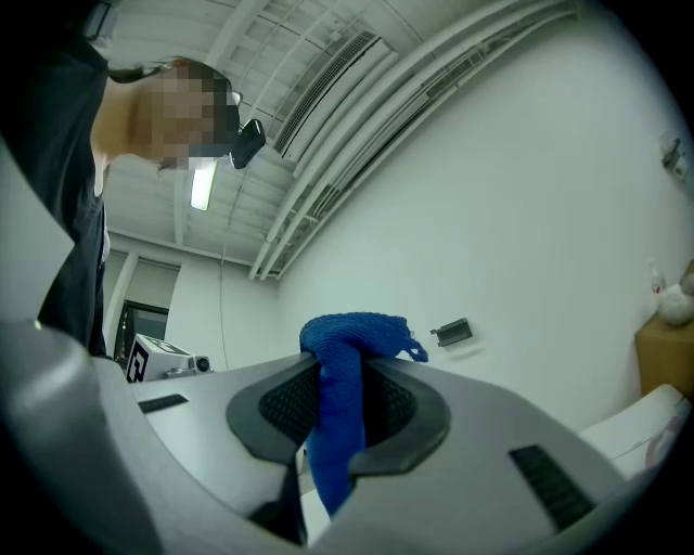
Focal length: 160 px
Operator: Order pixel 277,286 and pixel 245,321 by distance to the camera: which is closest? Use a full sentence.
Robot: For pixel 277,286 versus pixel 245,321, closer to the camera is pixel 245,321.
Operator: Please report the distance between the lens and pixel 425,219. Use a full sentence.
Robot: Measured from the camera, pixel 425,219 is 96 centimeters away.
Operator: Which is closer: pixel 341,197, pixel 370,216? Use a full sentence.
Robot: Between pixel 341,197 and pixel 370,216, the one closer to the camera is pixel 370,216.
